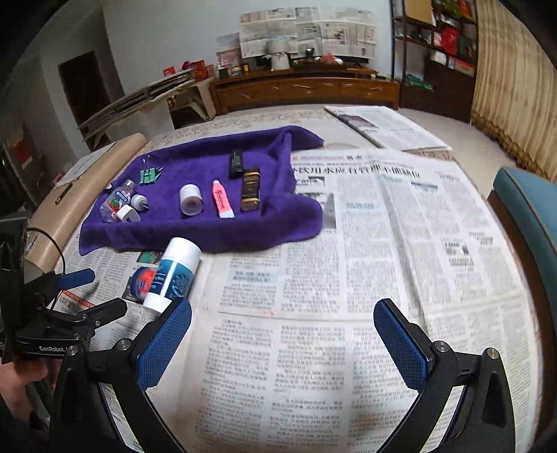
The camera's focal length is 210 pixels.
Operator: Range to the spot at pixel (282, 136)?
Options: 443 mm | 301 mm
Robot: 301 mm
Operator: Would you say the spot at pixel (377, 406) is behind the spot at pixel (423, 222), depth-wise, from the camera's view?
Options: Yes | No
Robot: No
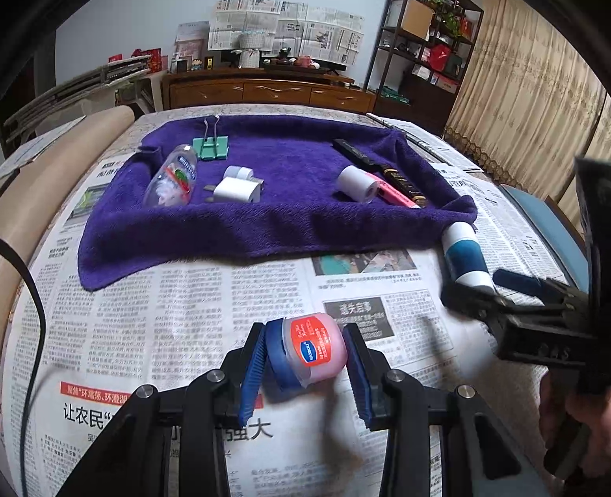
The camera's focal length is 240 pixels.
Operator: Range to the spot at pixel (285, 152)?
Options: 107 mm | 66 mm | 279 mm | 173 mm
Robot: 279 mm
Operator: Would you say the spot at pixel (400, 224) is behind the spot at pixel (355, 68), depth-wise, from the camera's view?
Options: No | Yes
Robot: No
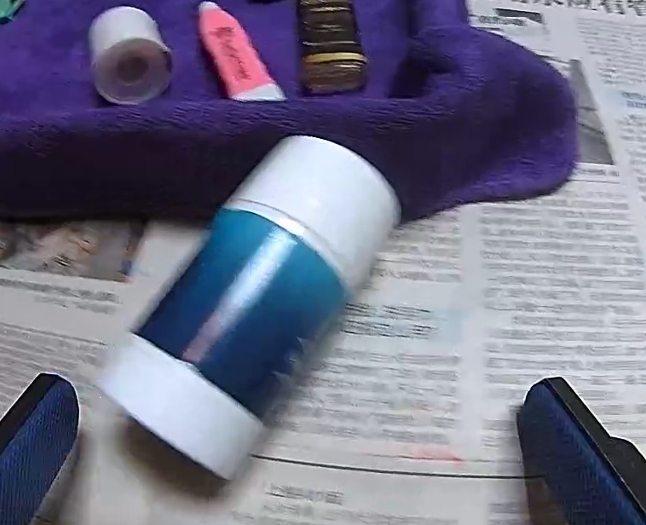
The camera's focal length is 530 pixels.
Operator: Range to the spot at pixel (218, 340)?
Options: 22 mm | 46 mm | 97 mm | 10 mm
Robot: 97 mm
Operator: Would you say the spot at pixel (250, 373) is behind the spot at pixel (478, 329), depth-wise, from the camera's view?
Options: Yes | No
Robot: No
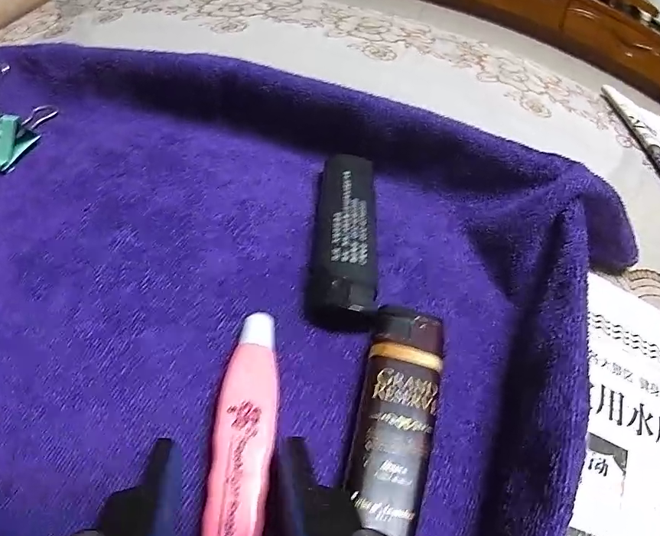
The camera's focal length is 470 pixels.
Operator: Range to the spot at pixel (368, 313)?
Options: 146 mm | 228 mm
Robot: 146 mm
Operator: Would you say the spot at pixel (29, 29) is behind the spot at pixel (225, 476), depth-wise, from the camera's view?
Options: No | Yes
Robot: Yes
